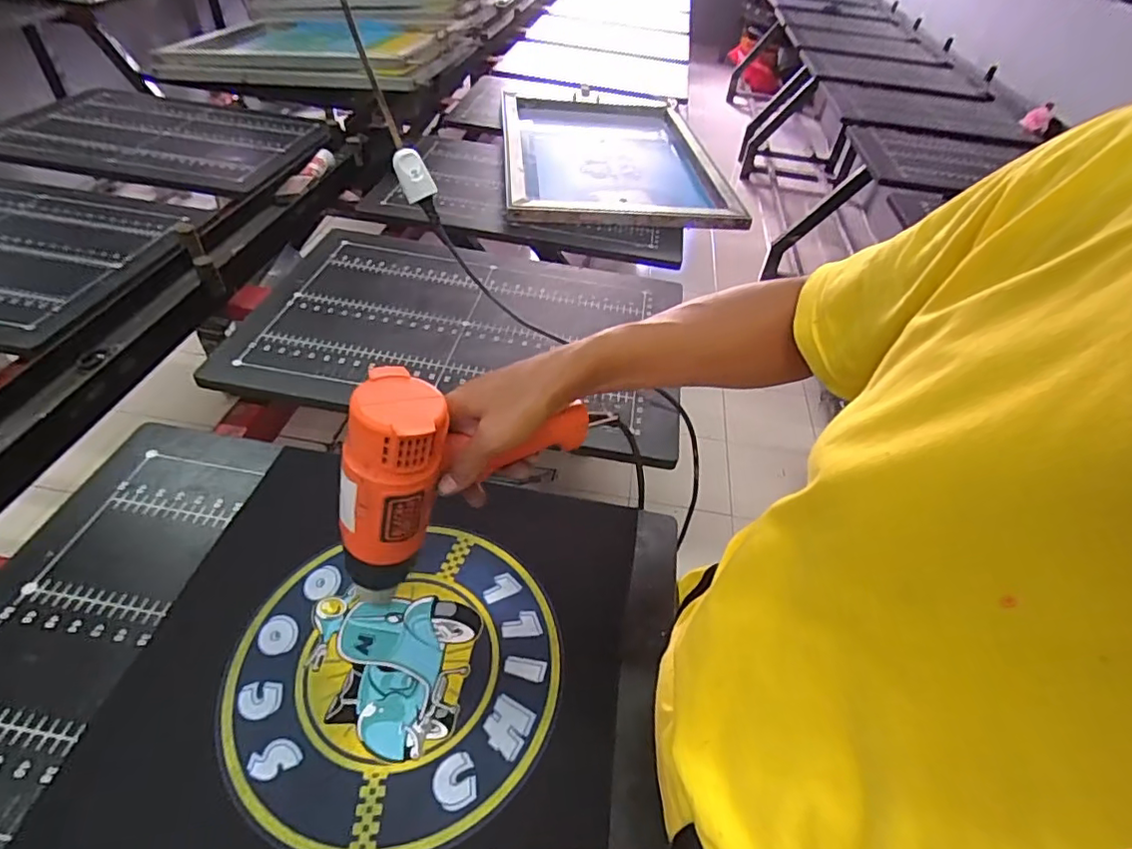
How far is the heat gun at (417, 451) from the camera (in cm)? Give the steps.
Endpoints: (341, 445), (582, 443)
Actual size ~ 18.4 cm
Apparent size = sqrt((582 - 341)**2 + (445 - 443)**2) = 241 px
Focal length ~ 570 px
Depth = focal length * actual size / apparent size = 570 * 18.4 / 241 = 43.5 cm
